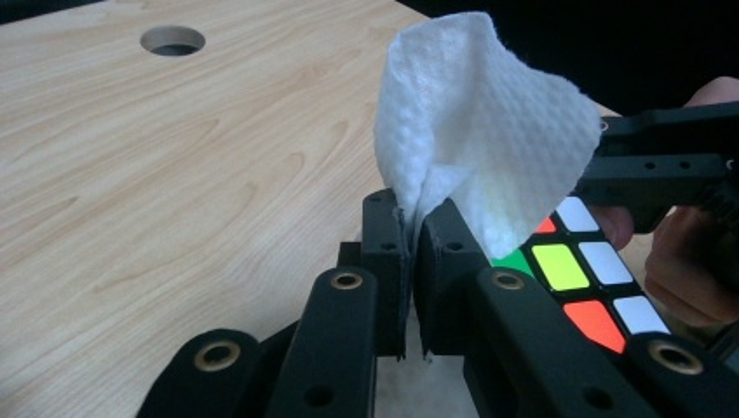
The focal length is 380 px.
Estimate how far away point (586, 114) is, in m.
0.097
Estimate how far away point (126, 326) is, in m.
0.171
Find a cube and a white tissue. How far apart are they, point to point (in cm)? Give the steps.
Cube: pixel (581, 269), depth: about 11.2 cm
White tissue: pixel (478, 141), depth: about 11.0 cm
Gap across the image: about 4.9 cm
Depth gap = 11.2 - 11.0 = 0.2 cm
Distance = sqrt(gap across the image^2 + depth gap^2) = sqrt(4.9^2 + 0.2^2) = 4.9 cm
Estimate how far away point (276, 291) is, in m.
0.194
